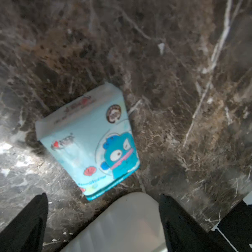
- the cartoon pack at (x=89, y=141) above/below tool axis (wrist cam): up by 4 cm
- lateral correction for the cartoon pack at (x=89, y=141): left
